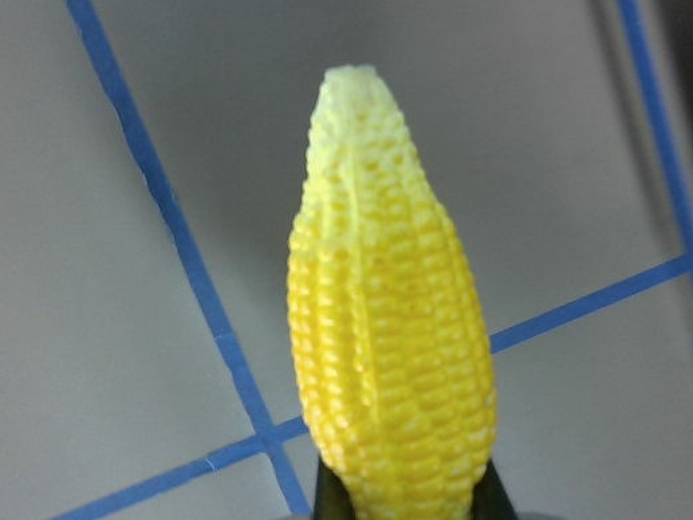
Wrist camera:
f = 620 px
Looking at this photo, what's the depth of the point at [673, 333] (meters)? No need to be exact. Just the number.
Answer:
0.33
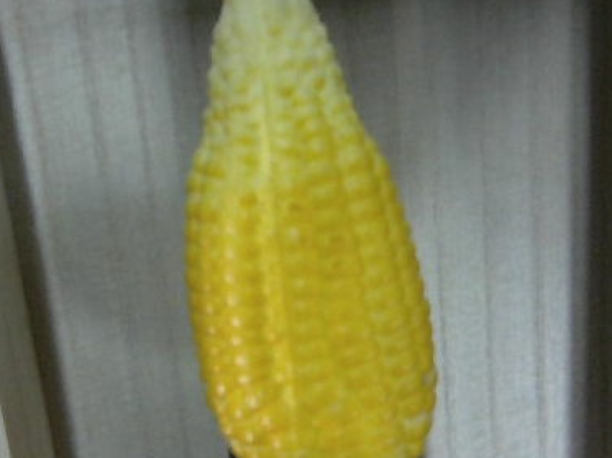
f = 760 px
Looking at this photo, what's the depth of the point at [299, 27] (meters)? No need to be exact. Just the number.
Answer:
0.13
